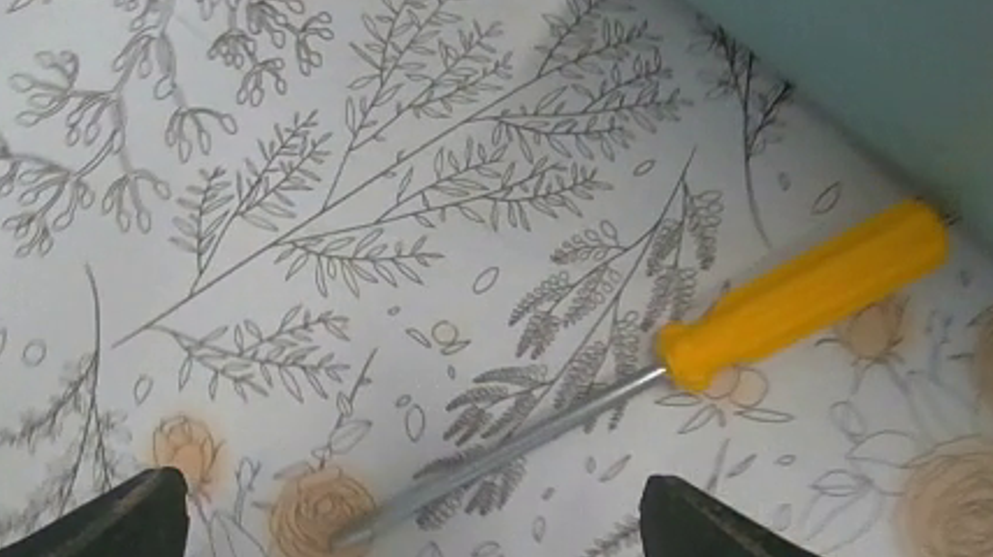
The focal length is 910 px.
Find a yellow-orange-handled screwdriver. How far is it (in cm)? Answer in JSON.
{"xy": [808, 291], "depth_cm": 20.5}
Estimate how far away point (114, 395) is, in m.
0.233
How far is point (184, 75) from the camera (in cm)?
23.0
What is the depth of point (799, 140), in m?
0.219
